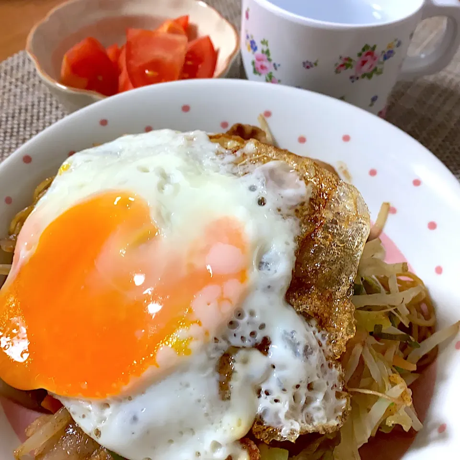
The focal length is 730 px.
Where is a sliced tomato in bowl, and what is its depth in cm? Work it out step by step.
Position in the image: (154, 56)
Opposite edges: (126, 61), (186, 50)
Size in pixels = √((186 − 126)² + (61 − 50)²) = 61 px
Actual size ≈ 3.2 cm
Distance = focal length × actual size ÷ size in pixels = 730 × 3.2 ÷ 61 = 38.3 cm
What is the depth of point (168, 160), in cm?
29.3
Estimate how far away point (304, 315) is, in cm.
27.1
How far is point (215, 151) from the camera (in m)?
0.30
